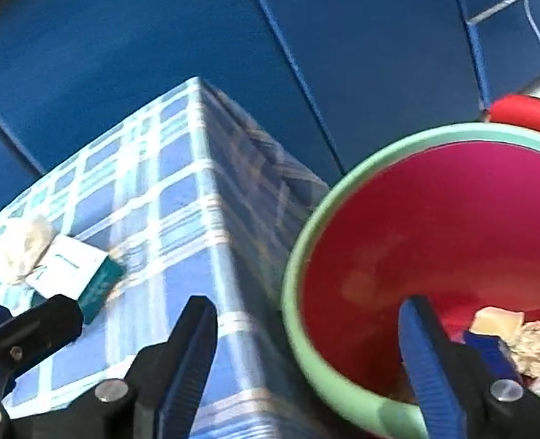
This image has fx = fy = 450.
Compare the depth of the point at 385,306 and the point at 506,404; which is closer to the camera?
Answer:
the point at 506,404
Distance from camera to the point at 183,164: does it exceed 23 centimeters?
Answer:
yes
Checking: how far is the point at 319,389 from the point at 18,265 in cm?
Answer:
approximately 25.4 centimeters
I'm trying to figure out how much farther back the point at 325,191 is than the point at 18,265. Any idea in cm?
Answer:
approximately 30.2 centimeters
Depth to the point at 319,389, please. (Unit: cm)
Answer:
approximately 22.4 centimeters
Say the depth of the point at 72,173. (Unit: cm)
Answer:
approximately 46.6 centimeters
